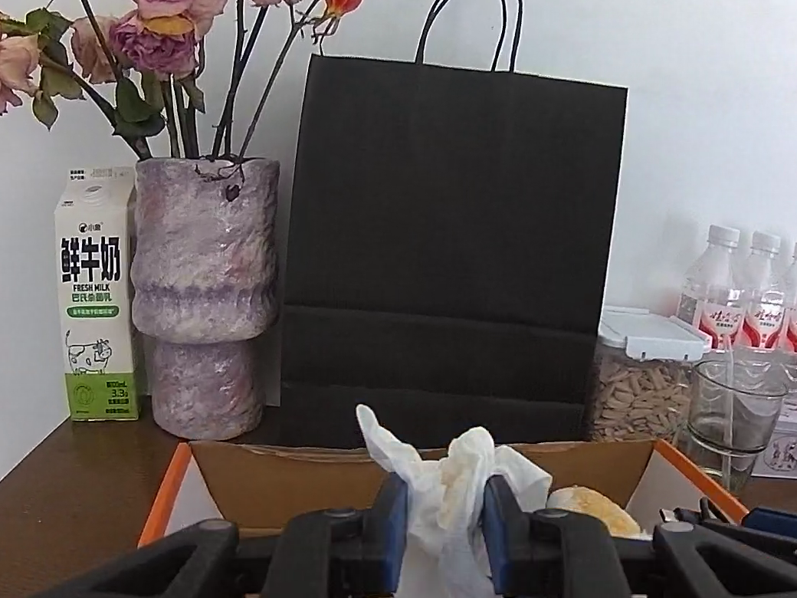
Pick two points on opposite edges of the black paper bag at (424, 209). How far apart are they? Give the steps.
Actual size ~ 24.9 cm
Endpoints: (292, 199), (611, 225)
Size in the image = sqrt((611 - 292)**2 + (225 - 199)**2) = 320 px
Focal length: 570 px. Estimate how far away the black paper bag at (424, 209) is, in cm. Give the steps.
Depth = focal length * actual size / size in the image = 570 * 24.9 / 320 = 44.4 cm
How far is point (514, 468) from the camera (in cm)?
15.0
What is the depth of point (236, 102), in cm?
48.1
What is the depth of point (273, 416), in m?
0.524
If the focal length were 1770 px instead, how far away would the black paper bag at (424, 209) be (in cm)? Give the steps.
Depth = focal length * actual size / size in the image = 1770 * 24.9 / 320 = 137.7 cm
